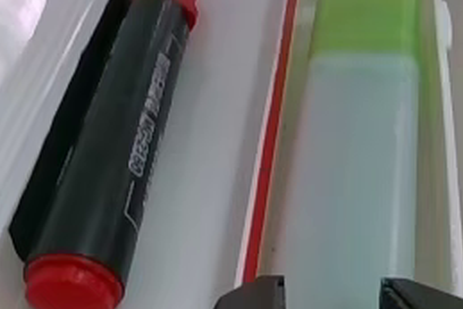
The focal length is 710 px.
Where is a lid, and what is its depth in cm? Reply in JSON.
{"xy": [367, 11], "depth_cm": 15.9}
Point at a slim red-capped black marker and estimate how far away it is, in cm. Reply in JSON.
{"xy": [77, 267], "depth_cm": 12.4}
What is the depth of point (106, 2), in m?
0.17
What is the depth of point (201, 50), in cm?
18.7
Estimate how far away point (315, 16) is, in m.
0.16
